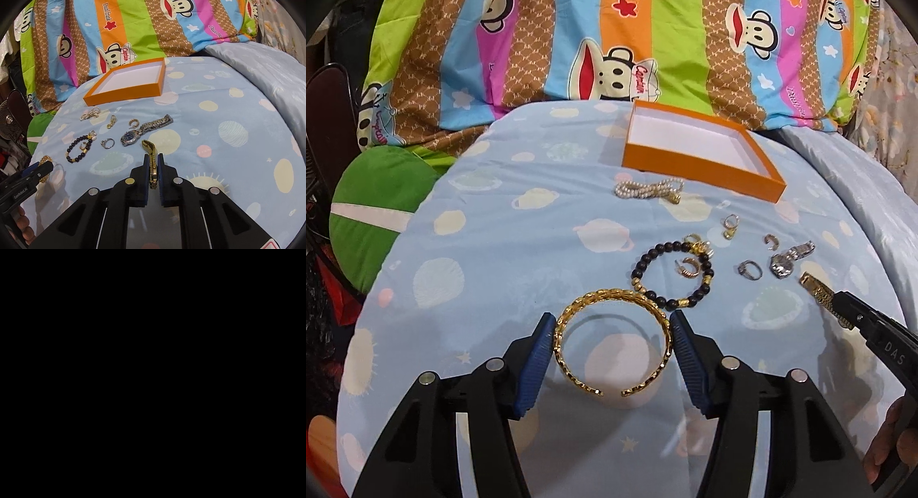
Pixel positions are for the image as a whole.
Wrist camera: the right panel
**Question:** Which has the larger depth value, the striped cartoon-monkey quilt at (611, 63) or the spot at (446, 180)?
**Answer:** the striped cartoon-monkey quilt at (611, 63)

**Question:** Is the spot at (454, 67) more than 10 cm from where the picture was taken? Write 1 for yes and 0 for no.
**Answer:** 1

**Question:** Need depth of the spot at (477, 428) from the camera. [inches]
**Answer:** 1.7 in

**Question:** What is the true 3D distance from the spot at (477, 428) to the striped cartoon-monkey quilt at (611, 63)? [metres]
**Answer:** 0.601 m

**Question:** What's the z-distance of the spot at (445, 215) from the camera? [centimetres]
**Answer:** 20.2 cm

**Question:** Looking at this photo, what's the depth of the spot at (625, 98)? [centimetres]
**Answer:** 47.0 cm

